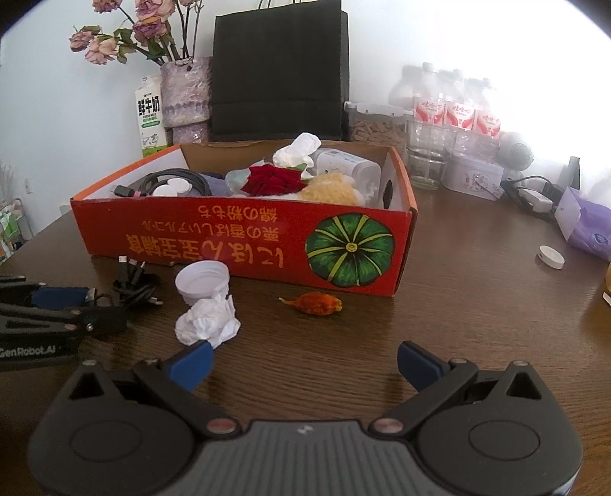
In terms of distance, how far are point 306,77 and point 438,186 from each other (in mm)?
287

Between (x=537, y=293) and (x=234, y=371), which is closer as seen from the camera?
(x=234, y=371)

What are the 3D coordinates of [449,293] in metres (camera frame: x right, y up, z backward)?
(0.118, -0.015, -0.212)

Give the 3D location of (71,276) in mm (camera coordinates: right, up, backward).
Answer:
(-253, -1, -229)

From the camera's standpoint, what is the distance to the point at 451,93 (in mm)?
403

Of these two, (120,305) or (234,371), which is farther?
(120,305)

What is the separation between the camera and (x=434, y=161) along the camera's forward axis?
1.309ft

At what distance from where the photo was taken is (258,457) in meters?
0.04

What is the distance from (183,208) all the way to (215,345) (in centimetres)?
10.3

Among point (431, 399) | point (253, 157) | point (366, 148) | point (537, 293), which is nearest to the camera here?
point (431, 399)

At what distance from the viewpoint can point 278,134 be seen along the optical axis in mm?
470

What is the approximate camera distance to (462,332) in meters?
0.18

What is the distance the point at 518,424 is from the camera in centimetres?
4.5

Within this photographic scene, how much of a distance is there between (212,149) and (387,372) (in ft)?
1.28

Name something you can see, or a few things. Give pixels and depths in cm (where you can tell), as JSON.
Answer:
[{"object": "crumpled tissue", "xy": [208, 320], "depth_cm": 16.3}, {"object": "small orange scrap", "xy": [313, 303], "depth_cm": 18.9}, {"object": "white disc", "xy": [551, 256]}]

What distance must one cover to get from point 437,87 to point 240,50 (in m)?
0.37

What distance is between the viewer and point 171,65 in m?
0.40

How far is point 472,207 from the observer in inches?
14.54
